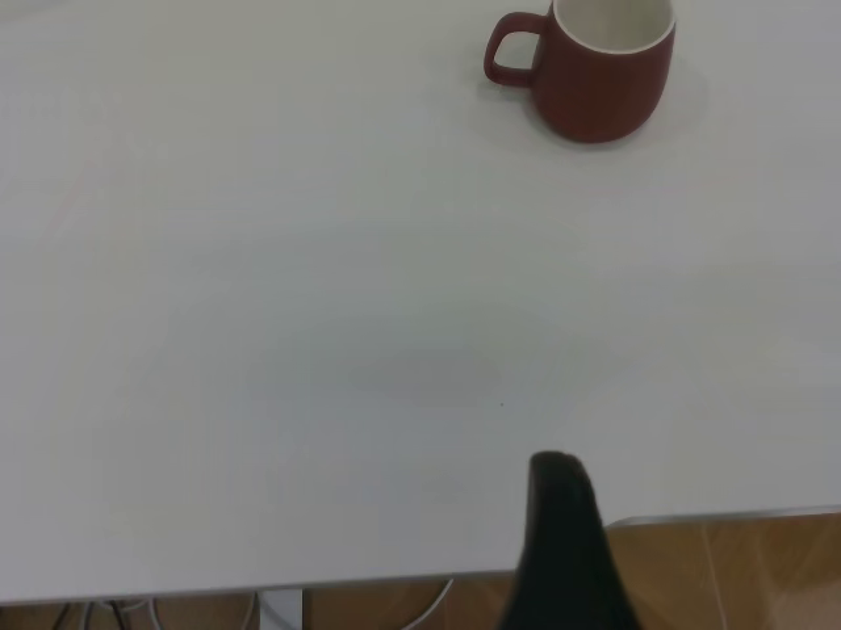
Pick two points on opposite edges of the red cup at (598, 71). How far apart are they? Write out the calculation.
Actual span ≈ 12.5 cm
Opposite edges: (485, 71), (668, 71)
Span in pixels = 668 - 485 = 183 px
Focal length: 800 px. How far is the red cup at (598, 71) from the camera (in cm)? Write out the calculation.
Distance = focal length * actual span / span in pixels = 800 * 12.5 / 183 = 54.6 cm
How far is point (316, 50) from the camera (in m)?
0.619
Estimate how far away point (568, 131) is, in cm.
56.9
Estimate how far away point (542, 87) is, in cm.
56.0
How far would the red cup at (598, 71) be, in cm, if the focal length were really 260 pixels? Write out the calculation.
Distance = focal length * actual span / span in pixels = 260 * 12.5 / 183 = 17.8 cm
